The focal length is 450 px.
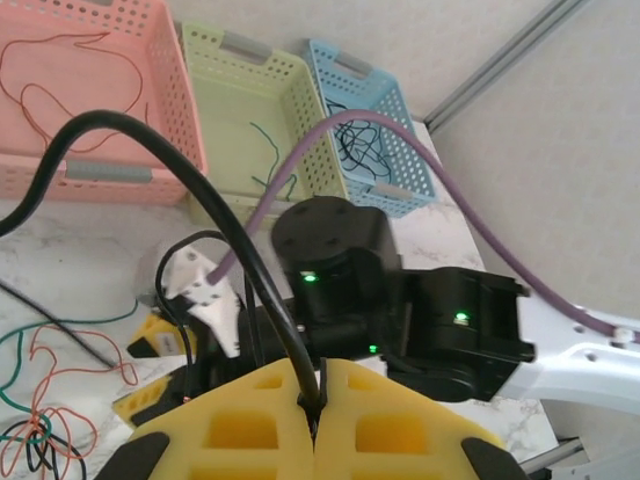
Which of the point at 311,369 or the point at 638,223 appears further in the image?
the point at 638,223

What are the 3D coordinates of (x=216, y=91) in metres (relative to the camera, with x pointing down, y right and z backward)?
(-0.230, -0.160, -0.697)

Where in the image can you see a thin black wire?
(116,117)

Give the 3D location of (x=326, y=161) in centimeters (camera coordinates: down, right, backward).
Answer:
(-11.5, 0.9, -66.7)

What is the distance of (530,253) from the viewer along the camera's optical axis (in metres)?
0.905

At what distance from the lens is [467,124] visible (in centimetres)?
104.0

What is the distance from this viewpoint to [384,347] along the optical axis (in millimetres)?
286

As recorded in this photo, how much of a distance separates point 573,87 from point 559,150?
117 mm

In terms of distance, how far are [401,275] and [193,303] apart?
0.134 m

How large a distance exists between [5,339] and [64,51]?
1.235 ft

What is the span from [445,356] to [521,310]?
5.9cm

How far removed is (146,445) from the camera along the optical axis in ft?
0.200

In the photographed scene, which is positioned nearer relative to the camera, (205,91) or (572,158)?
(205,91)

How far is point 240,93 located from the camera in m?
0.728

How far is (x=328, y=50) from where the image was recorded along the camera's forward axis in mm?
796

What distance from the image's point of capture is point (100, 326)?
44.4 cm

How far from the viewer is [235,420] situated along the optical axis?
0.234 feet

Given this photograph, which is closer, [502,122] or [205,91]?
[205,91]
